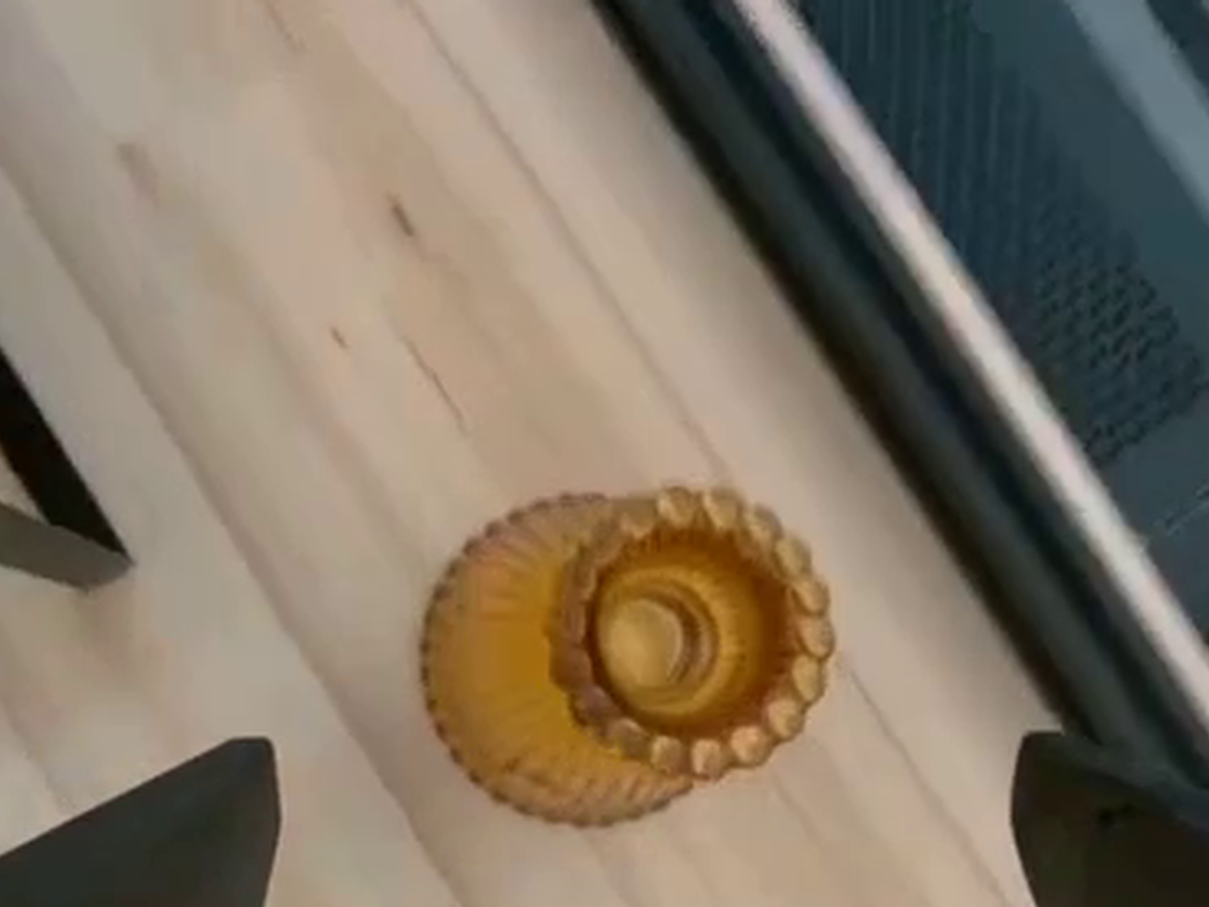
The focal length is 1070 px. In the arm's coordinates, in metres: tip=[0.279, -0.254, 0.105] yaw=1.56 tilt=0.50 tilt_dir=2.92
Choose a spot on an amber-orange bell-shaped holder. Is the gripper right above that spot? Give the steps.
Amber-orange bell-shaped holder: pixel (622, 626)
Spot straight below the gripper: (607, 770)
Offset right in the picture ≈ 0.004 m
Offset up in the picture ≈ 0.019 m
Picture right, in the arm's axes = (cos(yaw), sin(yaw)) = (cos(1.56), sin(1.56)) = (0.011, 1.000)
Picture up, in the arm's axes = (-sin(yaw), cos(yaw)) = (-1.000, 0.011)
Move = offset right × picture right + offset up × picture up = 0.004 × (0.011, 1.000) + 0.019 × (-1.000, 0.011) = (-0.019, 0.004) m
Target = tip + move = (0.279, -0.254) + (-0.019, 0.004) = (0.260, -0.250) m
Distance to move = √((-0.019)² + 0.004²) = 0.019 m
Lined up (within 0.02 m)? 0.019 < 0.02, so yes
